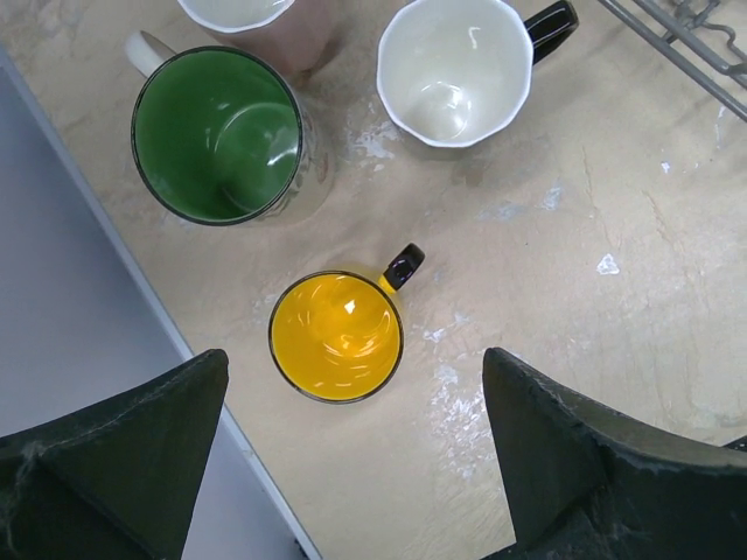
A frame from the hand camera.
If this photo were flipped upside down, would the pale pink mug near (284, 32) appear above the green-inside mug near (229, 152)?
no
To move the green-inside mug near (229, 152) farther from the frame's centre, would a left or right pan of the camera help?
right
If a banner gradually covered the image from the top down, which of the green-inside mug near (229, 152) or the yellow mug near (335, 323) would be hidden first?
the green-inside mug
